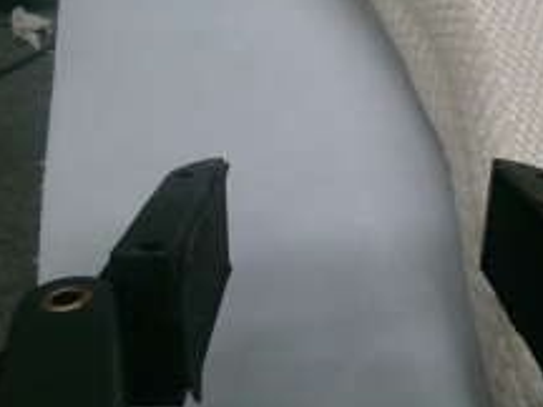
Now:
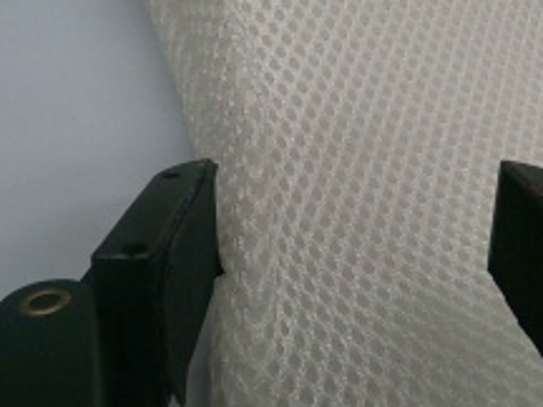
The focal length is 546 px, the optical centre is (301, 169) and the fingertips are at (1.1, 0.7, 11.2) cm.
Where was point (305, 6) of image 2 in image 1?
[513, 7]
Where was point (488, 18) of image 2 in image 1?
out of view
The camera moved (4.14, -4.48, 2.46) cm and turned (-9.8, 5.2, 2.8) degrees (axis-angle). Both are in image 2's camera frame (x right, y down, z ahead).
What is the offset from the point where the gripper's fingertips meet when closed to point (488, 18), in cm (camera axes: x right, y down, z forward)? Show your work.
Same point in image 1: out of view, so can't triangulate
Depth by eye ~ 16.5 cm
Right of the camera = (x - centre x) * depth / focal length = (488 - 301) * 16.5 / 546 = 5.7 cm
Down from the camera = (y - centre y) * depth / focal length = (18 - 169) * 16.5 / 546 = -4.6 cm
From the fingertips = (right, down, depth) - fingertips = (5.7, -4.6, 16.5) - (1.1, 0.7, 11.2) = (4.6, -5.3, 5.3) cm
Is that point where the fingertips would close? no
